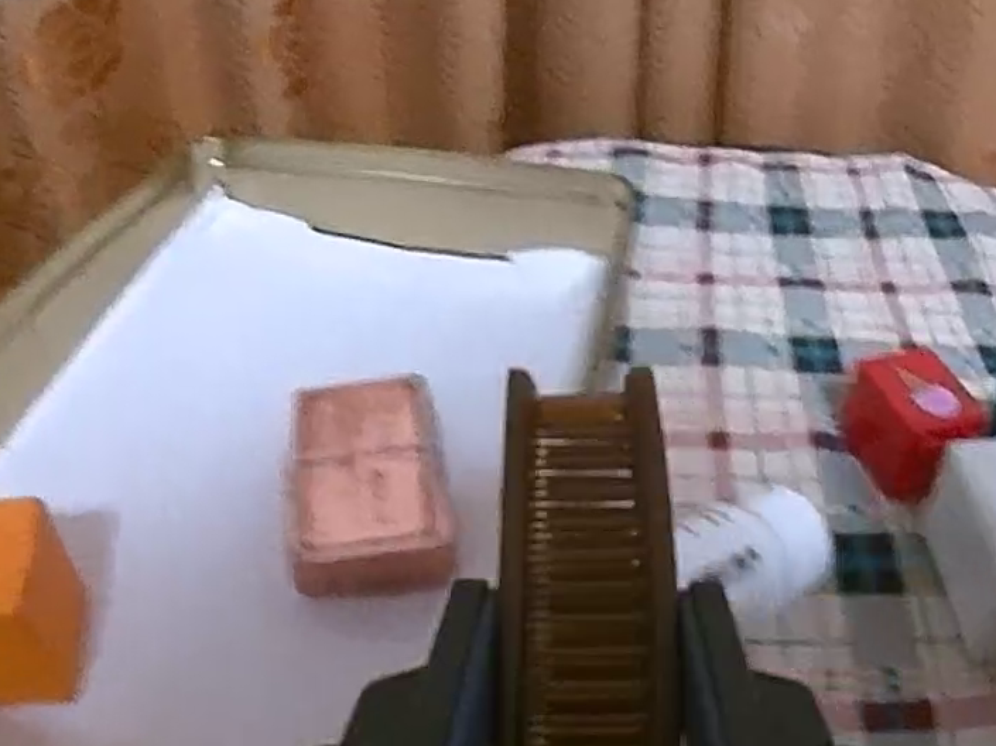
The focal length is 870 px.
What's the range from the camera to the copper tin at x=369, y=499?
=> 8.8 inches
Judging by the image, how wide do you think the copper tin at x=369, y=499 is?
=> 1.7 inches
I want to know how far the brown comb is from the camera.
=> 4.2 inches
